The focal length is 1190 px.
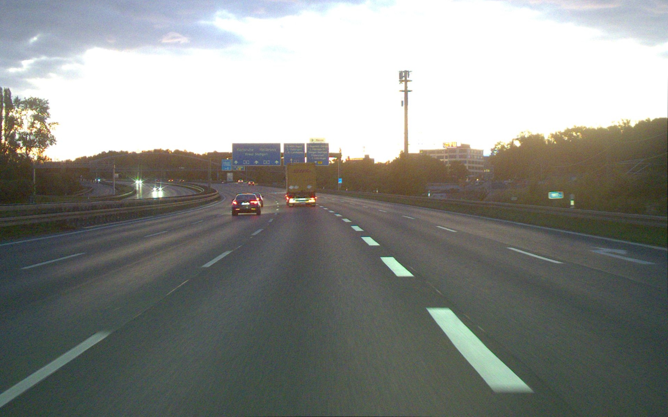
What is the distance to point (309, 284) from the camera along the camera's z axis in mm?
19703

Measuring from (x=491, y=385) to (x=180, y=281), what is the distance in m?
11.8

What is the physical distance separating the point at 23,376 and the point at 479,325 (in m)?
5.73

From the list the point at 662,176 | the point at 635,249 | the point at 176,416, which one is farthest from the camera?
the point at 662,176

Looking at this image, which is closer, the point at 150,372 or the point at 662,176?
the point at 150,372

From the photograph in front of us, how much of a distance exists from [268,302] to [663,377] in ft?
24.9

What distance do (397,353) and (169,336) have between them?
276 centimetres

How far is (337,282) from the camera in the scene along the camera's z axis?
66.6 feet

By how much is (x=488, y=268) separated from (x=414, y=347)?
39.6 ft

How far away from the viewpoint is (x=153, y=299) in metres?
17.2

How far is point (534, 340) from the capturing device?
40.4 ft

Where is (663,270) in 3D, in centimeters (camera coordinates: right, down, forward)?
(633, 126, 2276)

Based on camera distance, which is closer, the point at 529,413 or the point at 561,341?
the point at 529,413

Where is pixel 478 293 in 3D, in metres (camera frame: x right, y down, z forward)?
(2.21, 1.34, 17.99)

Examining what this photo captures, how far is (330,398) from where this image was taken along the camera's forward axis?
8.95 m

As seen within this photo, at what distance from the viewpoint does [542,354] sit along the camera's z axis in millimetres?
11370

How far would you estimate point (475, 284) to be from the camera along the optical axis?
1955cm

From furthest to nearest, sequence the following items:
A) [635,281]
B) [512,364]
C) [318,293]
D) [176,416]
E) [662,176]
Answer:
[662,176] > [635,281] > [318,293] > [512,364] > [176,416]

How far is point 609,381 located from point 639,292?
8744 millimetres

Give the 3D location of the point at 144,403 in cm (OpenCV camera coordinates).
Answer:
(-137, 146, 876)

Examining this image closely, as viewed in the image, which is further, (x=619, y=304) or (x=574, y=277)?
(x=574, y=277)

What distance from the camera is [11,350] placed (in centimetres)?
1172

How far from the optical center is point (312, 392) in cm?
922
